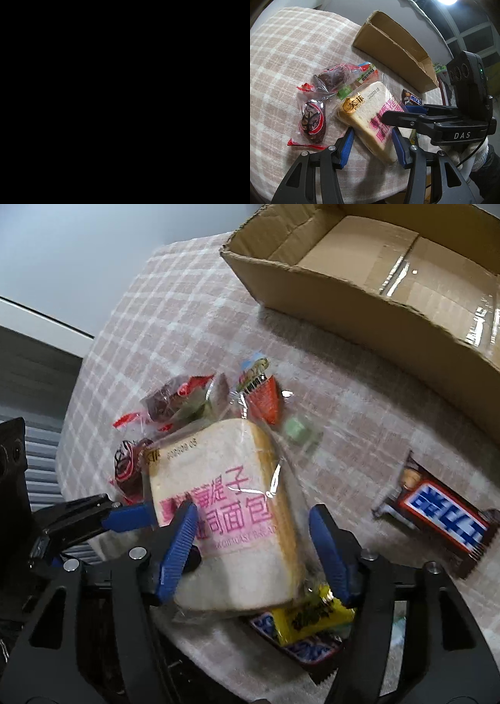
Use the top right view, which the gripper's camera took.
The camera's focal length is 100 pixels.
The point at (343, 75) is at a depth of 11 cm.
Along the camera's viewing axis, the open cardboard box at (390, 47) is 16 cm out.
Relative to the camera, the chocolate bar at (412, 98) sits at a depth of 21 cm.
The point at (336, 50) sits 15 cm from the camera.
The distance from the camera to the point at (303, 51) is 11 cm.
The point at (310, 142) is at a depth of 9 cm.
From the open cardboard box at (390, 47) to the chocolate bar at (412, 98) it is 12 cm.
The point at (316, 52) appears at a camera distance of 13 cm.
